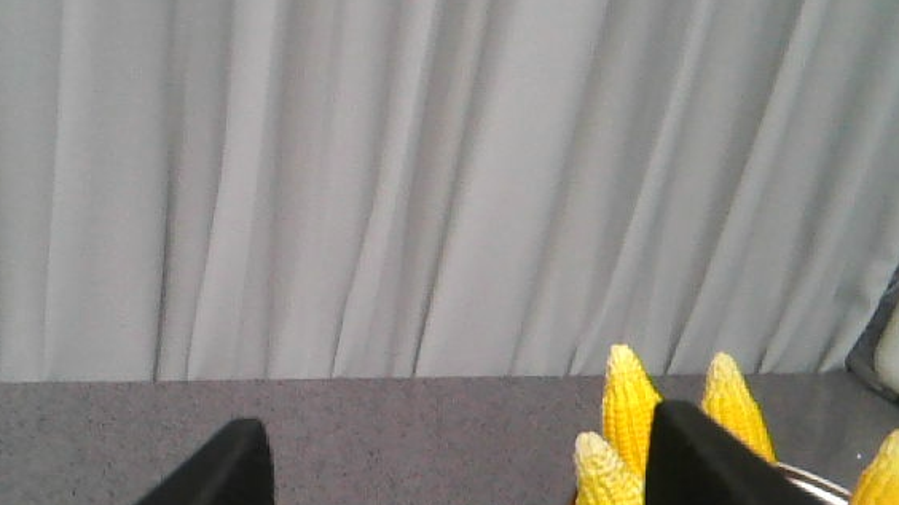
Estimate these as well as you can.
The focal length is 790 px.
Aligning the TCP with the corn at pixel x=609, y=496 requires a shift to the right.
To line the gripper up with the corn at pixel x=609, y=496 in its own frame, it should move 7.3 centimeters to the right and 16.0 centimeters down.
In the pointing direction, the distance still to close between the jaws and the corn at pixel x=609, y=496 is 19.5 centimeters.
